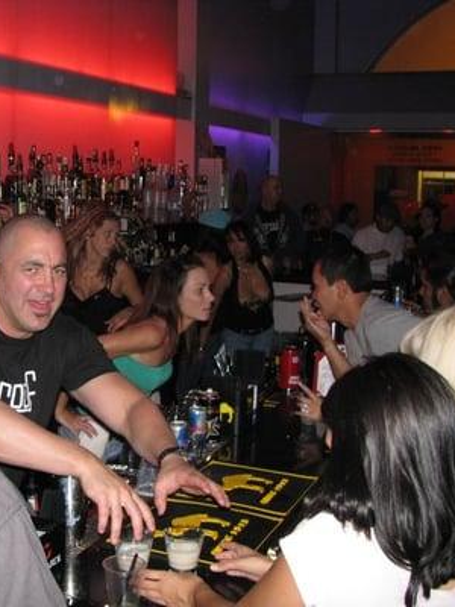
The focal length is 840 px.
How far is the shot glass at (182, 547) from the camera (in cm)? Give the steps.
Edges: (184, 527), (184, 572)
Real size ~ 10.5 cm
Size in pixels = 572 - 527 = 45 px
Depth = focal length * real size / size in pixels = 840 * 10.5 / 45 = 196.0 cm
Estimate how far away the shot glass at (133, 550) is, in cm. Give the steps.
Edges: (127, 525), (127, 572)
Real size ~ 11.0 cm
Size in pixels = 572 - 525 = 47 px
Depth = focal length * real size / size in pixels = 840 * 11.0 / 47 = 196.6 cm
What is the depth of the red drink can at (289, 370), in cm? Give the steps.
Edges: (289, 345), (289, 389)
Real size ~ 20.2 cm
Size in pixels = 389 - 345 = 44 px
Depth = focal length * real size / size in pixels = 840 * 20.2 / 44 = 385.6 cm
